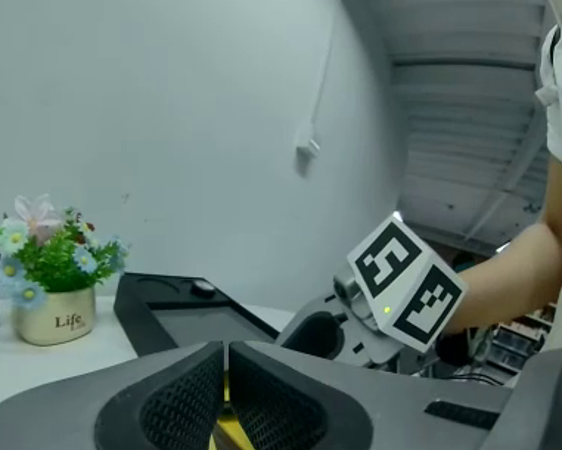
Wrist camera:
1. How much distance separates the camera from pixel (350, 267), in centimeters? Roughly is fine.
22 centimeters.
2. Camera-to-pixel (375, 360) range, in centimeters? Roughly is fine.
16 centimeters.
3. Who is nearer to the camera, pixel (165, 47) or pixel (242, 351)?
Pixel (242, 351).
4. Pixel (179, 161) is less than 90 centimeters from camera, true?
Yes.
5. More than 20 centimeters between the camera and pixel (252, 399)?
No.
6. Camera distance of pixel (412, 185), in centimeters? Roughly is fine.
366 centimeters.
